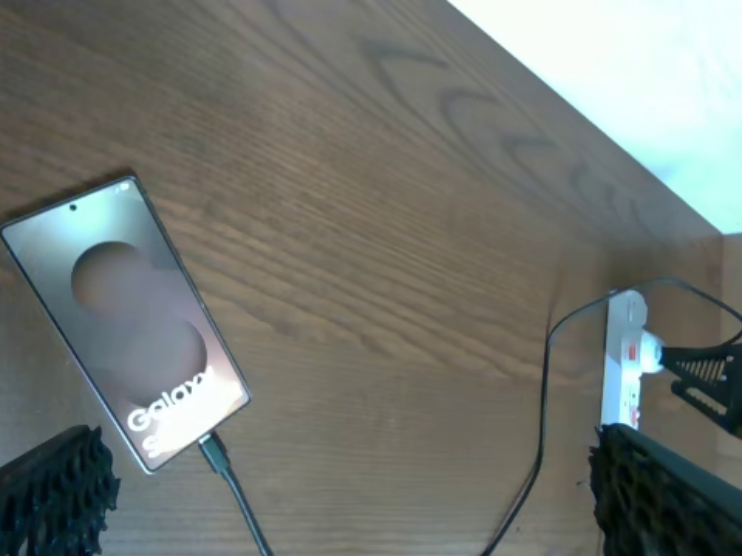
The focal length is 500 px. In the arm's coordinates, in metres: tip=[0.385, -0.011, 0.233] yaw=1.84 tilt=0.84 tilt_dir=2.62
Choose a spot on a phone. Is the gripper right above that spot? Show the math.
Phone: at (127, 335)
Where the gripper would land: (83, 368)
Gap right in the picture ≈ 0.022 m
Gap up in the picture ≈ 0.018 m
Picture right, in the arm's axes = (cos(yaw), sin(yaw)) = (cos(1.84), sin(1.84)) = (-0.266, 0.964)
Picture up, in the arm's axes = (-sin(yaw), cos(yaw)) = (-0.964, -0.266)
Move = gap right × picture right + gap up × picture up = 0.022 × (-0.266, 0.964) + 0.018 × (-0.964, -0.266) = (-0.023, 0.016) m
Target = tip + move = (0.385, -0.011) + (-0.023, 0.016) = (0.362, 0.005) m
Length of the move = √((-0.023)² + 0.016²) = 0.028 m
Lined up (within 0.02 m)? 0.028 ≥ 0.02, so no
